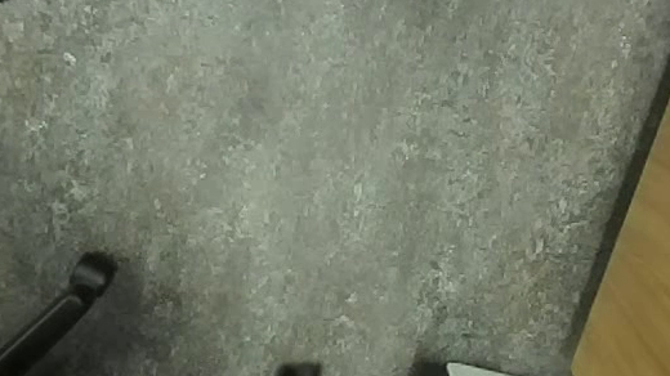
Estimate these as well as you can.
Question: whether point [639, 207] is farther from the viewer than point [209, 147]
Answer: No.

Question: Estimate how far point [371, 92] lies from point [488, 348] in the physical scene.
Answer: 39 cm.

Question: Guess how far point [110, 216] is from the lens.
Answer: 130 cm.

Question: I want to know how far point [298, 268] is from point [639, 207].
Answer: 47 cm.

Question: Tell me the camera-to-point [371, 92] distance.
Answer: 123 cm.

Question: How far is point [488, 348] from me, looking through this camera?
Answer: 130 cm.

